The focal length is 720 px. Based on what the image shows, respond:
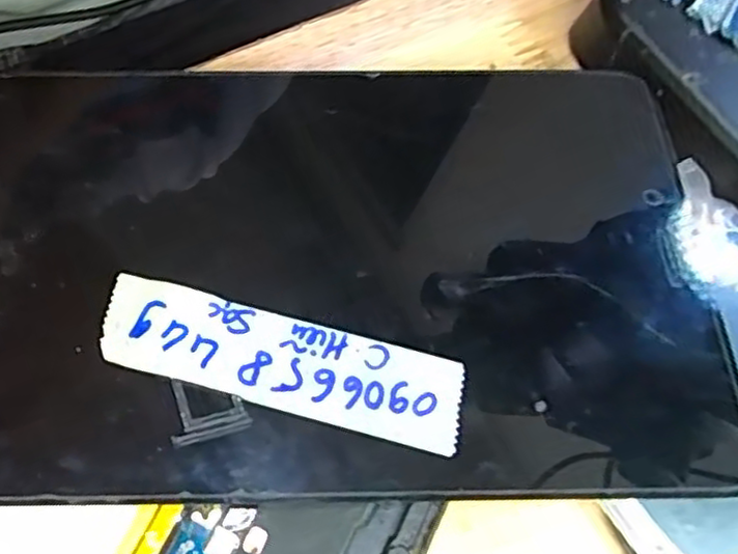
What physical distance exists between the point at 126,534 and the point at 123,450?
2.1cm

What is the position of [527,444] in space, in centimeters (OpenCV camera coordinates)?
(3.4, 4.0, 18.1)

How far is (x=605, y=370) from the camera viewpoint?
194 millimetres

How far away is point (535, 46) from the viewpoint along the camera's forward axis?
0.26 metres

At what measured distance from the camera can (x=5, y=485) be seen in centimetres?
14.5

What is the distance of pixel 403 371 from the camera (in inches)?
7.13

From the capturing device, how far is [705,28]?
0.24 metres

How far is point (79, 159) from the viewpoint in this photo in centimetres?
34.6

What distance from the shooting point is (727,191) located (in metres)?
0.23

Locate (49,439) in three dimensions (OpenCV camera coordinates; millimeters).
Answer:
(-75, 38, 152)

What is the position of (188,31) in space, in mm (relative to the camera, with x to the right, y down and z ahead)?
(-106, -138, 400)

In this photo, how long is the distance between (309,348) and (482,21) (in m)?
0.14

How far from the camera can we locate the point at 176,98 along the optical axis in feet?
1.21

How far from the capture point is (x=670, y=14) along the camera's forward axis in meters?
0.24
